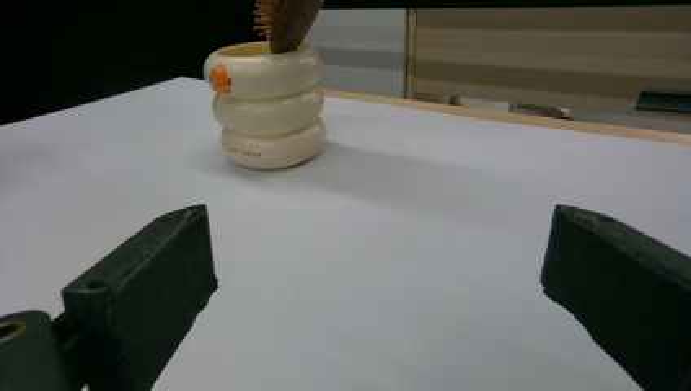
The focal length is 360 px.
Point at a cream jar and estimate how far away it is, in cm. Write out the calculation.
Position in the image: (268, 106)
Endpoints: (213, 110), (322, 100)
Size in the image = sqrt((322 - 213)**2 + (110 - 100)**2) = 109 px
Physical size ~ 9.5 cm
Depth = focal length * physical size / size in the image = 360 * 9.5 / 109 = 31.4 cm
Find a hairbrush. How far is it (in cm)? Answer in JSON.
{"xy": [284, 17], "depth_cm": 26.1}
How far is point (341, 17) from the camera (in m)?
1.499
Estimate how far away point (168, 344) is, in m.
0.073
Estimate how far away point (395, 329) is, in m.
0.174
